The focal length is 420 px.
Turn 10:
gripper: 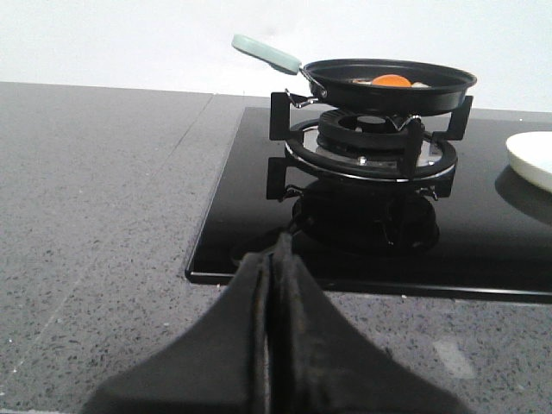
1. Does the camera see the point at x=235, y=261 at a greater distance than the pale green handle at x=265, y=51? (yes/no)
no
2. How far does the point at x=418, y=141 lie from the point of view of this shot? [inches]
14.4 inches
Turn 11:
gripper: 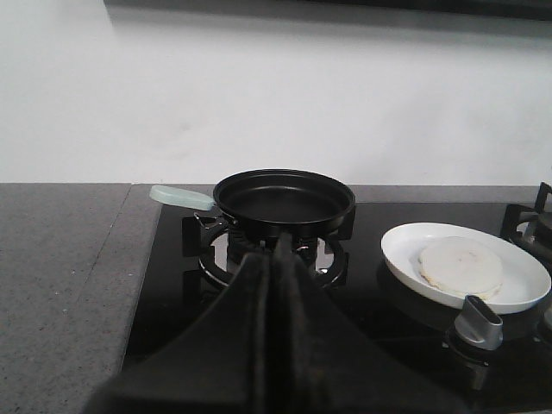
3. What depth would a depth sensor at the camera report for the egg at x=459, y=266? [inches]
19.2 inches
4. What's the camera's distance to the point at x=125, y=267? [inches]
19.3 inches
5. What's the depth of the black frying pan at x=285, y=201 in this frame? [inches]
21.5 inches
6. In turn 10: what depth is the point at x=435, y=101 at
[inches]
14.2 inches
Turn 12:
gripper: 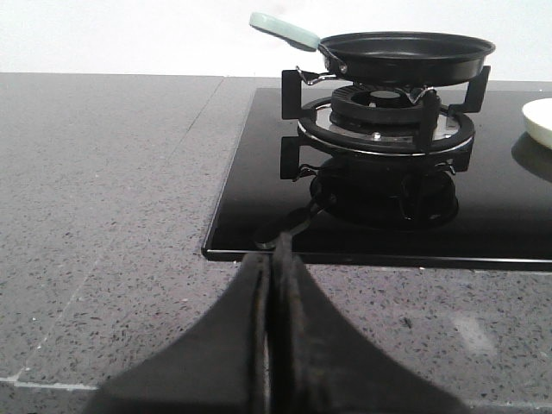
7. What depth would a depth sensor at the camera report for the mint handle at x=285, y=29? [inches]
13.9 inches
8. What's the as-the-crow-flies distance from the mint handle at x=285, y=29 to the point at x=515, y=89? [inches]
18.0 inches
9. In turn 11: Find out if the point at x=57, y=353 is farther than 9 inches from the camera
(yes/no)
yes
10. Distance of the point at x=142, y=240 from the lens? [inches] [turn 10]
11.3 inches
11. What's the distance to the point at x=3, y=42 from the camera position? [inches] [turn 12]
27.2 inches
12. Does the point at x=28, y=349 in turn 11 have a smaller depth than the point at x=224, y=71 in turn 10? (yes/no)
yes
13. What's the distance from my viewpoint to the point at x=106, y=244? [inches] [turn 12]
10.4 inches
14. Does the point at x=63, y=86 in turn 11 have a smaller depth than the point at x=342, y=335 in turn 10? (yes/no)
no
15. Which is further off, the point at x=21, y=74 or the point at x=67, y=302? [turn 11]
the point at x=21, y=74
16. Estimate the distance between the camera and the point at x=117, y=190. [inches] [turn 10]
14.0 inches
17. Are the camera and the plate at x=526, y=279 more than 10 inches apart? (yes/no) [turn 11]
yes
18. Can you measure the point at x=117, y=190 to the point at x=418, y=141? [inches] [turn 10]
10.2 inches
